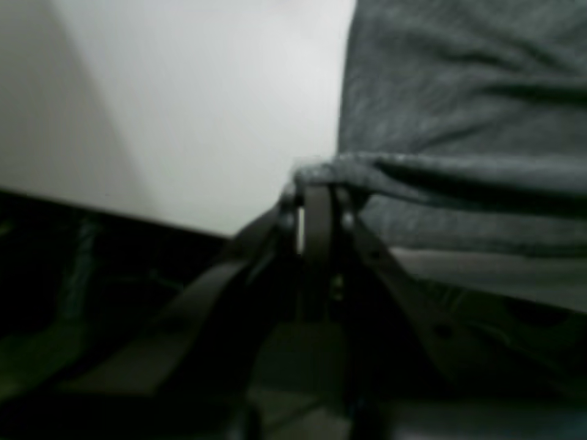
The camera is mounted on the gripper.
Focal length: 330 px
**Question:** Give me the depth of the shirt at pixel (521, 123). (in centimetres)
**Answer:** 22.2

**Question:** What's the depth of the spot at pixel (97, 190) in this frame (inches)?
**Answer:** 8.3

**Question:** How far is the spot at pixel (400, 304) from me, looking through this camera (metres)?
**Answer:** 0.069

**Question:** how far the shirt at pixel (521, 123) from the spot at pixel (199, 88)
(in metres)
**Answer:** 0.217

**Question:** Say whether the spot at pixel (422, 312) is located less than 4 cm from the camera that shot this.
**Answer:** No

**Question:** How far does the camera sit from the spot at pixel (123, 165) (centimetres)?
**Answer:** 21.2

